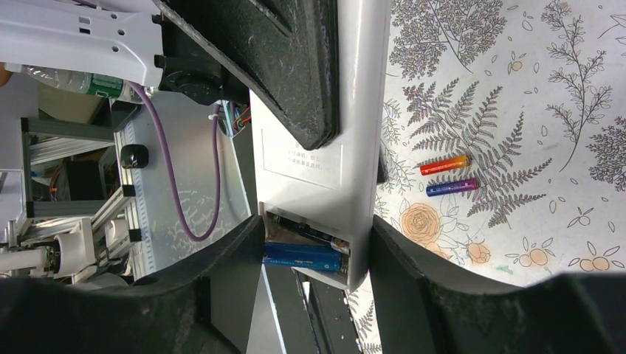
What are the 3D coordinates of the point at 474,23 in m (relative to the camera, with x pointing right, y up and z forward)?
(0.142, 0.140, 0.283)

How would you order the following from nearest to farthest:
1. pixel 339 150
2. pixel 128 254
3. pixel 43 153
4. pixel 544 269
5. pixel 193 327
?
pixel 193 327 < pixel 339 150 < pixel 544 269 < pixel 128 254 < pixel 43 153

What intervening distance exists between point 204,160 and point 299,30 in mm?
495

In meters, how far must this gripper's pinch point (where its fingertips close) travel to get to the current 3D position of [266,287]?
0.332

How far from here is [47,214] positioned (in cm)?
169.1

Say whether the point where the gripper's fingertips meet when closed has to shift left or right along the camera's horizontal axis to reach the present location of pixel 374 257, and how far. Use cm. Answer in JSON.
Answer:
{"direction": "right", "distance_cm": 2.3}

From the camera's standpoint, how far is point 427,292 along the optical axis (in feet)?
0.216

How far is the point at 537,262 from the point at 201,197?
485 mm

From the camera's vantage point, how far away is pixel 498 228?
0.269m

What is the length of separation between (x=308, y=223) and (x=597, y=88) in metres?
0.245

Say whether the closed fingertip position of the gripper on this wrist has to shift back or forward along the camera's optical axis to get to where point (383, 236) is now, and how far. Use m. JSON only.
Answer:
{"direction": "back", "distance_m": 0.037}

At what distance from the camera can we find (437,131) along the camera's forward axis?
303 millimetres

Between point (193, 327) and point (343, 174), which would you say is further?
point (343, 174)

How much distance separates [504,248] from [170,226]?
1.884 feet

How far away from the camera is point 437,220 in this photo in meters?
0.302

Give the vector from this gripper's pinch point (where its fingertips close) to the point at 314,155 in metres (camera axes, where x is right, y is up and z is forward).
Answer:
(0.000, 0.027, -0.030)

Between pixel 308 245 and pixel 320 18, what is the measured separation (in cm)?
8.9

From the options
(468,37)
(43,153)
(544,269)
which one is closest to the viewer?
(544,269)

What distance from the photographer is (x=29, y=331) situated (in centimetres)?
3.2

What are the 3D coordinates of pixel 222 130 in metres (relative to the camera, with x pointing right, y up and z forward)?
(-0.152, 0.081, 0.521)

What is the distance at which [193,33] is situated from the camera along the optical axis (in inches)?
4.10

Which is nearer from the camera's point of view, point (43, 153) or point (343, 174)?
point (343, 174)

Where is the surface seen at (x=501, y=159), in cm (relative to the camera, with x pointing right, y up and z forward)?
(15.7, 1.8, 26.8)

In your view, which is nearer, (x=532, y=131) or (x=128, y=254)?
(x=532, y=131)

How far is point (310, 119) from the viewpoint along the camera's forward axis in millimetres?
103

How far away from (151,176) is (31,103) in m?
1.840

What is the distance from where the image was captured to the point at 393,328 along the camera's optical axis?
0.094 metres
